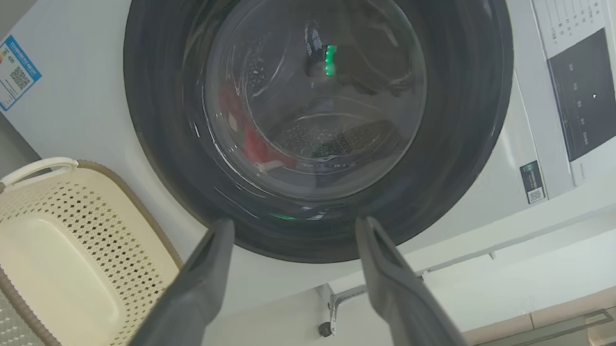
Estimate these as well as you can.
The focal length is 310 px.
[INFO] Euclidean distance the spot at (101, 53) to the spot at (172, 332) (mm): 450
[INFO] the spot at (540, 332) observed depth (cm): 244
